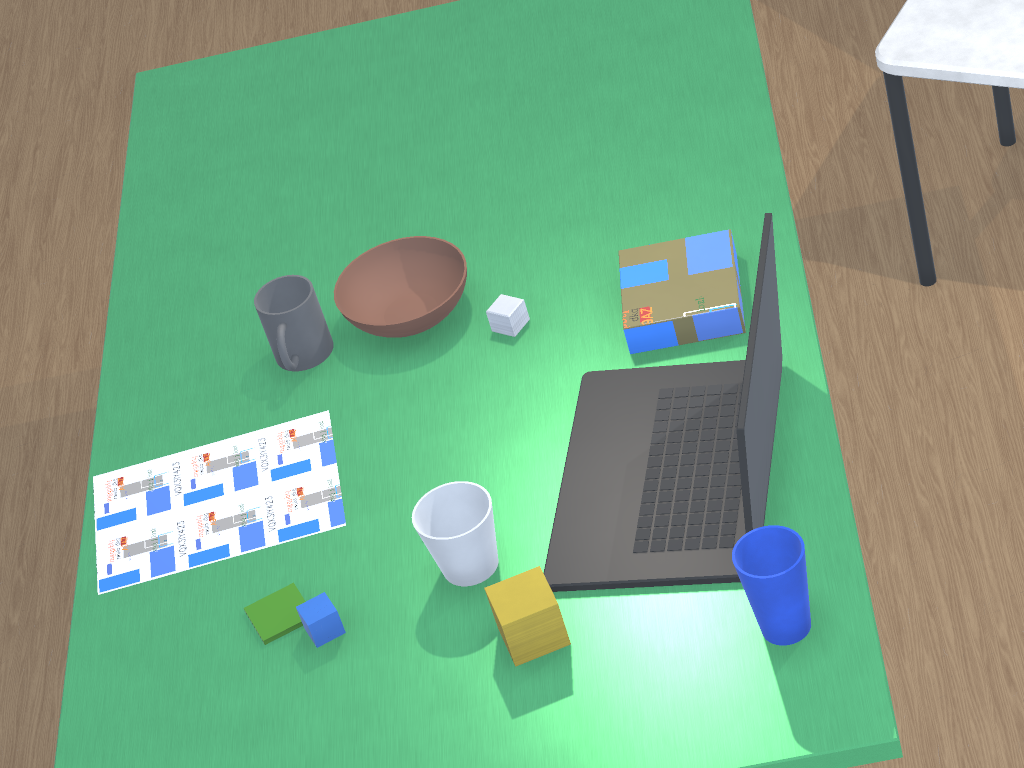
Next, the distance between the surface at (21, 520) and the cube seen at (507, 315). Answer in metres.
About 1.55 metres
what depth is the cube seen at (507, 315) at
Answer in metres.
About 3.23 metres
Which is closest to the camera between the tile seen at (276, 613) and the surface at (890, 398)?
The tile seen at (276, 613)
